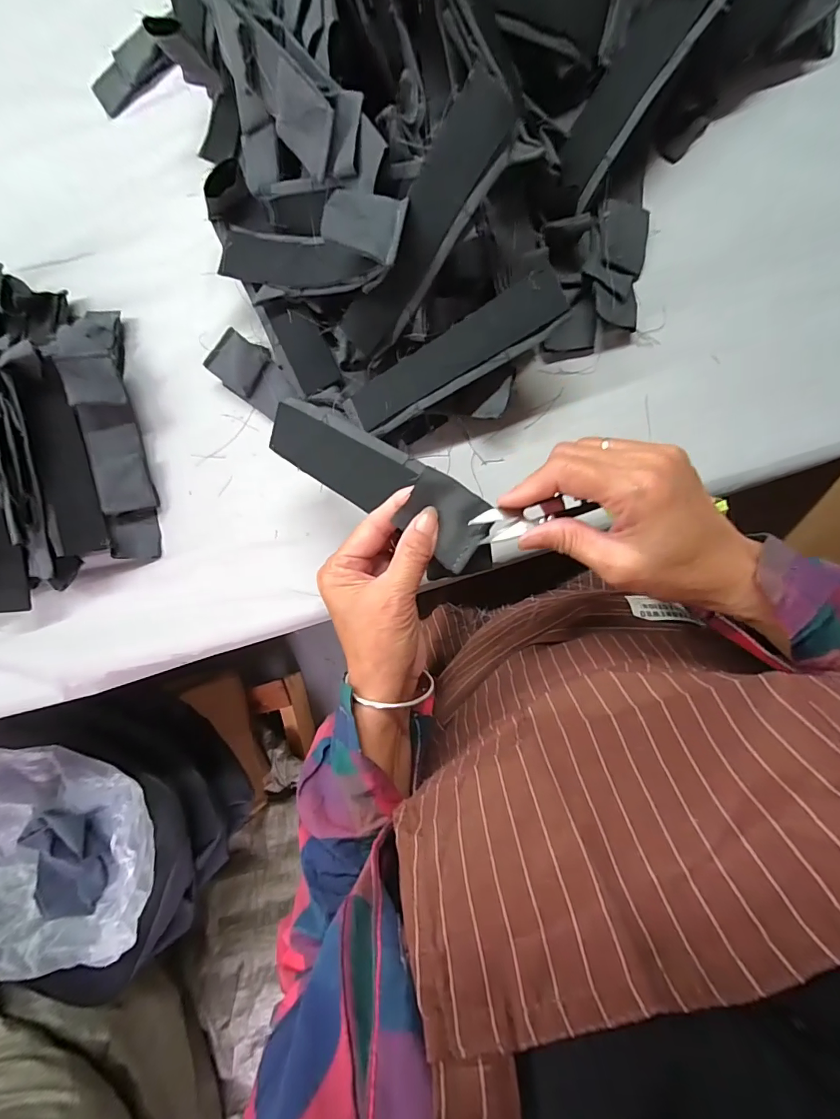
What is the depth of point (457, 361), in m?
0.355
